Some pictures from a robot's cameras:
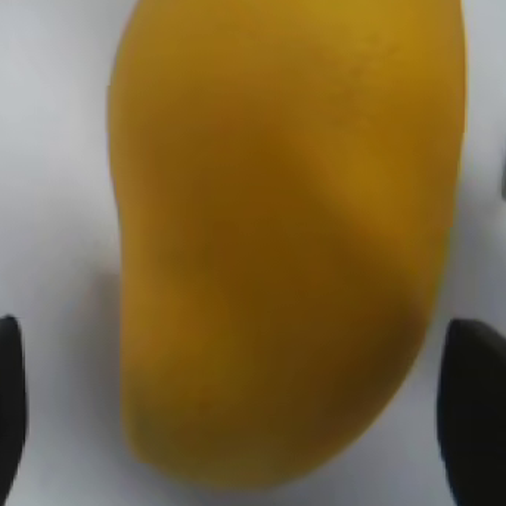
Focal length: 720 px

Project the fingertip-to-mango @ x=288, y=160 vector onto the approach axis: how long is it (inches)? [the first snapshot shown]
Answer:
0.3 in
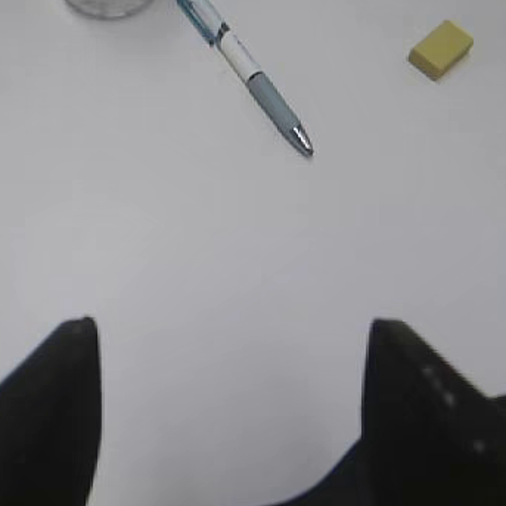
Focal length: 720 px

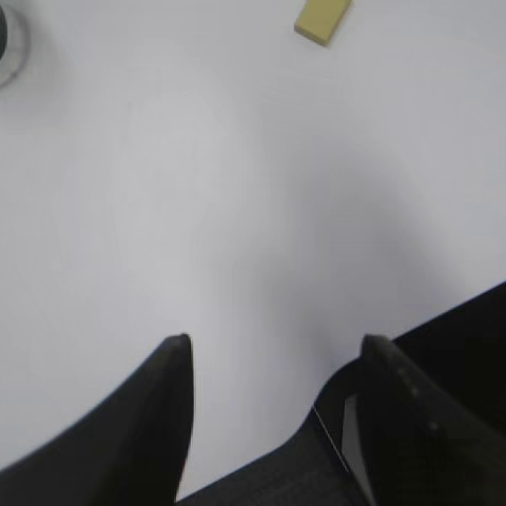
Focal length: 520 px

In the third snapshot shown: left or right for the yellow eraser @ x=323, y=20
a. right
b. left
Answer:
a
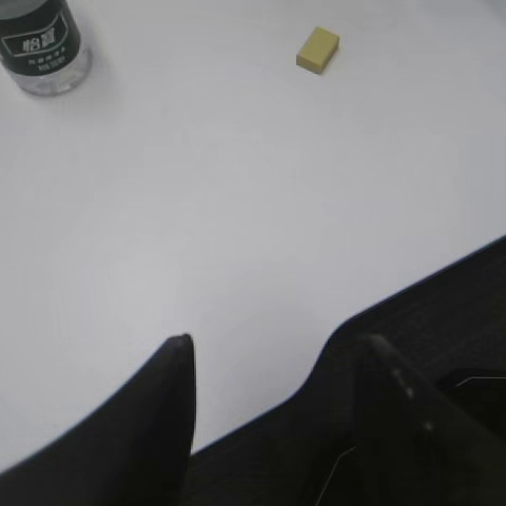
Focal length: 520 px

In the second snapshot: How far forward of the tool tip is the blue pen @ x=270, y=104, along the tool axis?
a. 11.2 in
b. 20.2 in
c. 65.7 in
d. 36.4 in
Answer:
a
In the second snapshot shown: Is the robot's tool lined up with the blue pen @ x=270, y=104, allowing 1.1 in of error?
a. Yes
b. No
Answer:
b
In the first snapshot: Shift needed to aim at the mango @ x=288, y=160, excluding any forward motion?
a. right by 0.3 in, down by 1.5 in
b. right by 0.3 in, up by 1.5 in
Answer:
b
